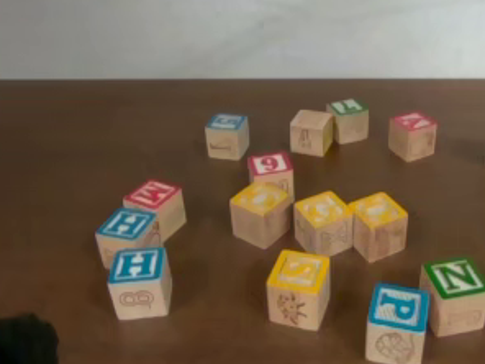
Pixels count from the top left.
Splitting the photo down the middle, which half would be safe to throw away if the blue-faced cube seen at [140, 273] is needed, left or right?
Answer: Right
From the camera's view, would pushing the blue-faced cube seen at [140, 273] on its right side make it slide toward the stray cube seen at [398, 315]?
Answer: No
Suppose the planner flips the frame vertically. Which side, right or left, holds the stray cube seen at [398, 315]?
Answer: Right
